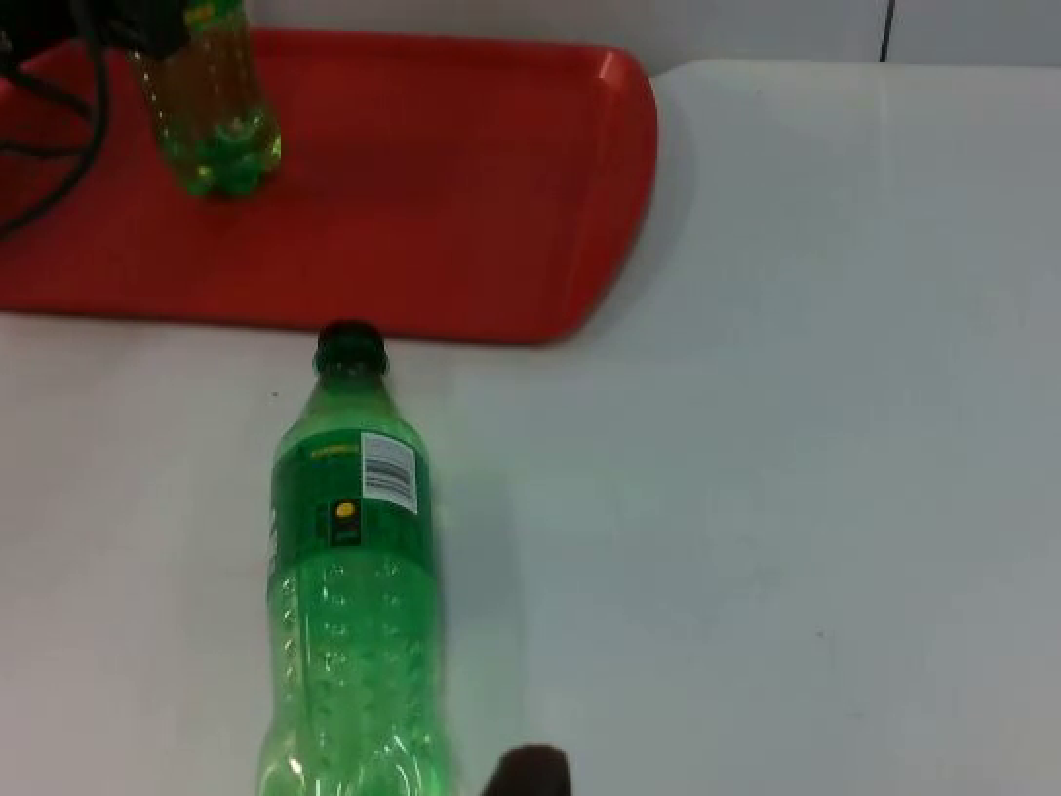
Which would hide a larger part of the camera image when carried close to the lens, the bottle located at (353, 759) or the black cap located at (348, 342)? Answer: the bottle
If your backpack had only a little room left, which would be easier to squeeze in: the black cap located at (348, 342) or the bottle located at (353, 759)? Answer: the black cap
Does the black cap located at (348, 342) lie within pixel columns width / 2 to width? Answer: no
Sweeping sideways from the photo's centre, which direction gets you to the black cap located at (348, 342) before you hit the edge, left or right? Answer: left
